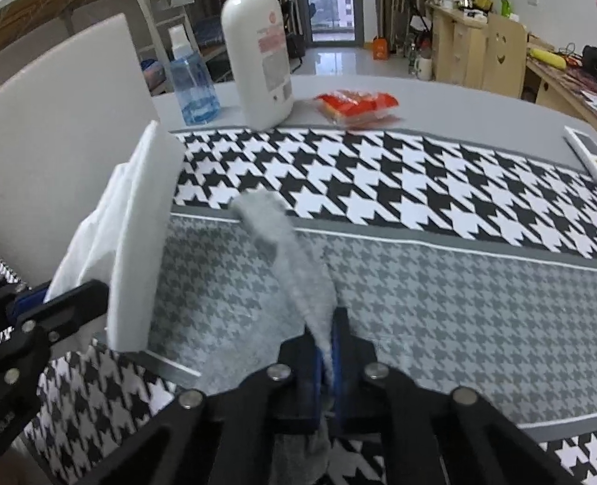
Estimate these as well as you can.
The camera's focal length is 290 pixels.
the spot at (112, 353) depth (from camera): 140 mm
the spot at (238, 14) → the spot at (112, 353) length: 262 mm
the spot at (374, 430) z distance from camera: 66 mm
direct distance the spot at (348, 445)–the spot at (555, 160): 300 mm
the spot at (507, 332) distance from lens: 113 mm
depth reading for the spot at (348, 445): 98 mm
lens-to-spot at (199, 322) distance: 149 mm
the spot at (507, 332) ↔ the spot at (374, 430) distance: 97 mm
